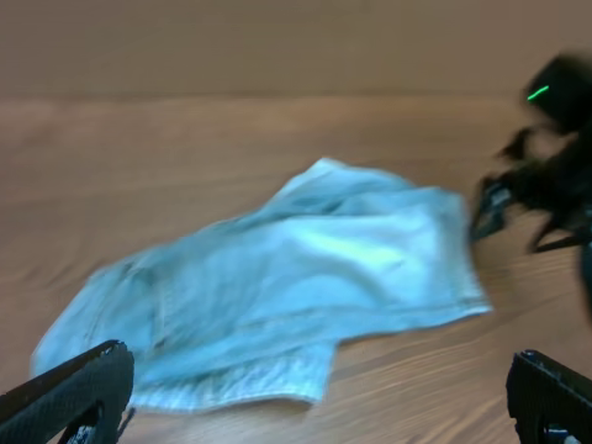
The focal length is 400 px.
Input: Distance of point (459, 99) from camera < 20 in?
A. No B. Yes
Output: A.
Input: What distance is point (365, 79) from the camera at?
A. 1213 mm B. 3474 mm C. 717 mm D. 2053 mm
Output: C.
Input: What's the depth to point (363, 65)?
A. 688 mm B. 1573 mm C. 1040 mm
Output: A.
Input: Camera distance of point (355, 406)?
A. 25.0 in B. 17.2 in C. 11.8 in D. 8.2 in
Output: B.
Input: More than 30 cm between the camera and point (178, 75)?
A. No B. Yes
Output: B.
